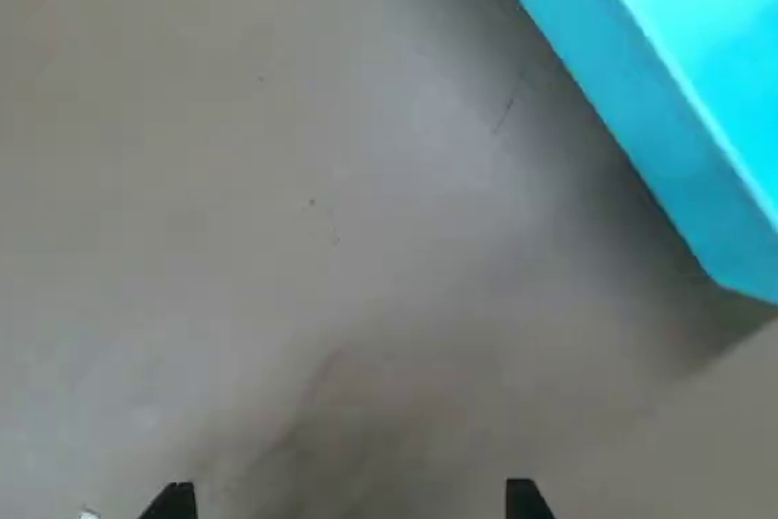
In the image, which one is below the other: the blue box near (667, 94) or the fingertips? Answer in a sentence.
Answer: In the image, the fingertips are below the blue box near (667, 94).
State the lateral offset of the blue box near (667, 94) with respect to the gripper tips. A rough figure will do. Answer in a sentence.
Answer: That's 0.13 m right.
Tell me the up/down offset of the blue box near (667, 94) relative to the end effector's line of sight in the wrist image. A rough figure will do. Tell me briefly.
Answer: Looks like 0.13 m up.
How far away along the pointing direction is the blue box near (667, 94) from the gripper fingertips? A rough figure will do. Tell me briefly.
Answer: Approx. 0.08 m.
